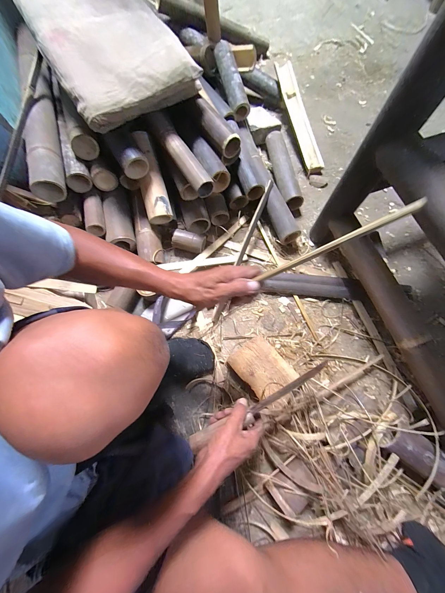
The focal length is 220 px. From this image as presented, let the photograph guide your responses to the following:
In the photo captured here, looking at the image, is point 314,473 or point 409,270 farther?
point 409,270

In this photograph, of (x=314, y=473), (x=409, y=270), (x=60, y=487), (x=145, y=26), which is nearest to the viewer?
(x=60, y=487)

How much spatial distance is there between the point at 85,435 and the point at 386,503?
646mm

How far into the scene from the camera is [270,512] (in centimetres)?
49.1

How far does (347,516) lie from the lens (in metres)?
0.445

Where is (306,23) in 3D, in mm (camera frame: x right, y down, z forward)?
(395, -1281, 1043)

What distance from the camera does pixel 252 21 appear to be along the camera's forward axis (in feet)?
3.464

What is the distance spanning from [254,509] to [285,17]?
1888 mm

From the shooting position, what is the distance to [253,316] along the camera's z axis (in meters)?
0.637

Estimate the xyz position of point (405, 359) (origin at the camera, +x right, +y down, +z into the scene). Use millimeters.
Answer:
(479, 166, 582)

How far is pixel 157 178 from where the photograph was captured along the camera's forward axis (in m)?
0.608

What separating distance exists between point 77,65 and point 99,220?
1.054ft

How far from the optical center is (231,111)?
718 millimetres

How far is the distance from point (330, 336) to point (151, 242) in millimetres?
576

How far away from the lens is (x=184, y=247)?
66.5 cm

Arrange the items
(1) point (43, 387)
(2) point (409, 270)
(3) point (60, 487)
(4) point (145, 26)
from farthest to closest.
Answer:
(2) point (409, 270)
(4) point (145, 26)
(3) point (60, 487)
(1) point (43, 387)

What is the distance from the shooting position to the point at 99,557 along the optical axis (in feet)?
0.897

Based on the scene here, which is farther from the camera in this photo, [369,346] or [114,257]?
[369,346]

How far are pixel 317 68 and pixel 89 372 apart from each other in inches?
57.09

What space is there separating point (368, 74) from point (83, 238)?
132.0 centimetres

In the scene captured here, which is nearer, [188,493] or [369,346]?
[188,493]

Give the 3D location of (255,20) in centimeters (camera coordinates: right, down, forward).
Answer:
(15.9, -131.7, 106.1)

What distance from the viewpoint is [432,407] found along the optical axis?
53.9 centimetres
